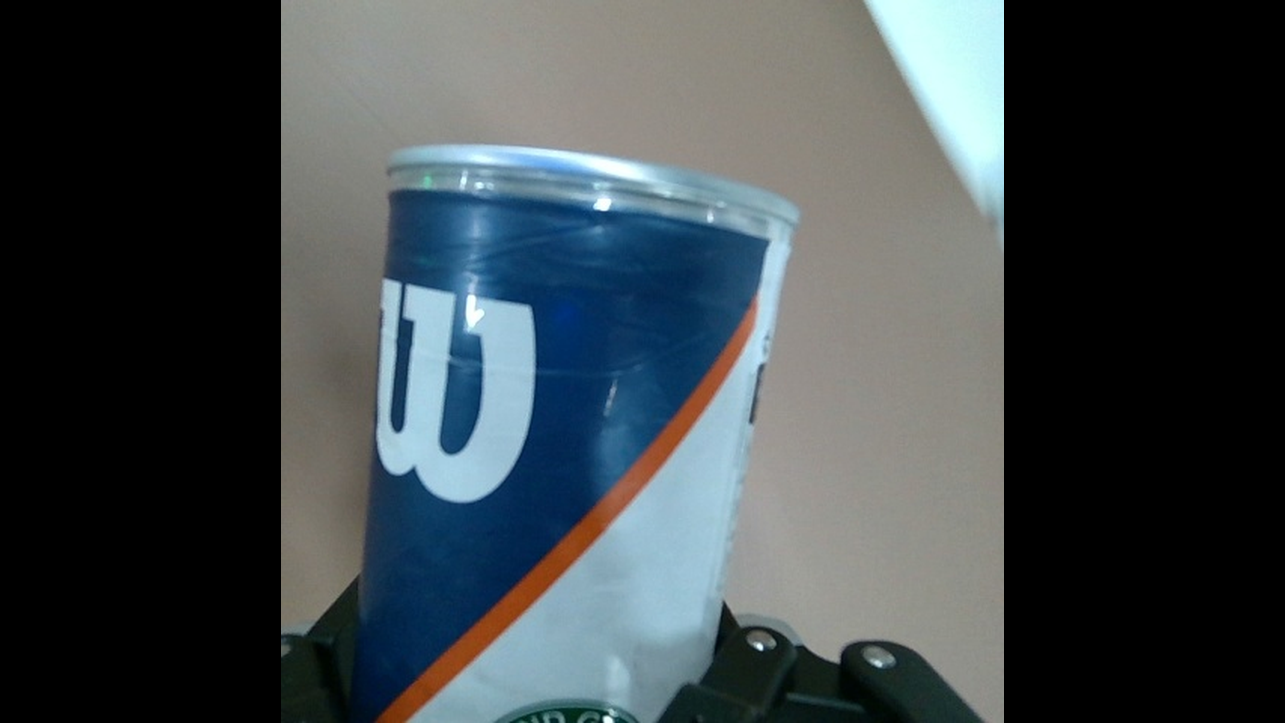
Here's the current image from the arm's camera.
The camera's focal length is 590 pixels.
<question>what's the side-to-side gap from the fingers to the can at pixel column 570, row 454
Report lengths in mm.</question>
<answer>10 right</answer>
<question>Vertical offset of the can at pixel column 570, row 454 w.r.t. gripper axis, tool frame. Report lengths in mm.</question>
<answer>55 up</answer>
